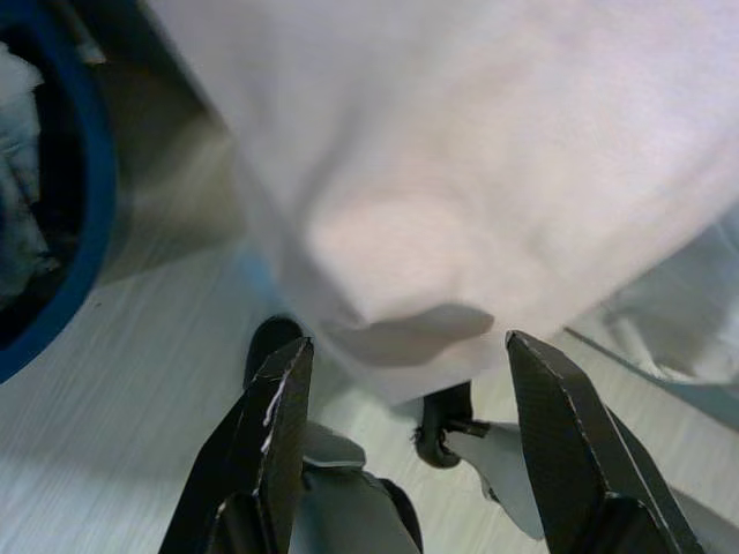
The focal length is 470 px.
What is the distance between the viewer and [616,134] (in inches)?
3.69

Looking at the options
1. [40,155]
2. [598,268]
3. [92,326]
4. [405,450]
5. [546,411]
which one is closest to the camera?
[546,411]

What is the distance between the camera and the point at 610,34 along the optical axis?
93 mm

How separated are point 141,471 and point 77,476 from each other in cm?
6.5

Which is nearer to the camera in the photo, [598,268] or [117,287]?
[598,268]

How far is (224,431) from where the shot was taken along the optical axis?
0.261 ft

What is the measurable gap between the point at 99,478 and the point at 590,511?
595 millimetres

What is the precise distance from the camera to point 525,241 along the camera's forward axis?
0.11 meters

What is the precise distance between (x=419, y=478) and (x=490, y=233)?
630 mm

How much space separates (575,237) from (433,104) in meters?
0.05

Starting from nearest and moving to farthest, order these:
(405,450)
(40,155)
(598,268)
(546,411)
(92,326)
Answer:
1. (546,411)
2. (598,268)
3. (40,155)
4. (92,326)
5. (405,450)

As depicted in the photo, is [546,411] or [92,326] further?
[92,326]

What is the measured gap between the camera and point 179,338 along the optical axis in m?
0.55

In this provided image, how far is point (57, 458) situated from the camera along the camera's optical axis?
516mm

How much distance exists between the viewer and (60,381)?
1.686 ft

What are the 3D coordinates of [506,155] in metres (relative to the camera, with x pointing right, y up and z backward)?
(0.027, 0.025, -0.094)

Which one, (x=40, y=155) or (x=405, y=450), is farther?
(x=405, y=450)

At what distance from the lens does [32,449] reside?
0.51m

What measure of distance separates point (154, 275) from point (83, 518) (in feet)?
0.91

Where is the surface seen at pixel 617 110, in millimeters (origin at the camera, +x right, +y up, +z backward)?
(48, 33, -91)

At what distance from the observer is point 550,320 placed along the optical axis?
0.12 meters

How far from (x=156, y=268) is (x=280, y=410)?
0.51 metres

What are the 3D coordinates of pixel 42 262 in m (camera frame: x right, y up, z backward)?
(-0.245, 0.012, -0.347)
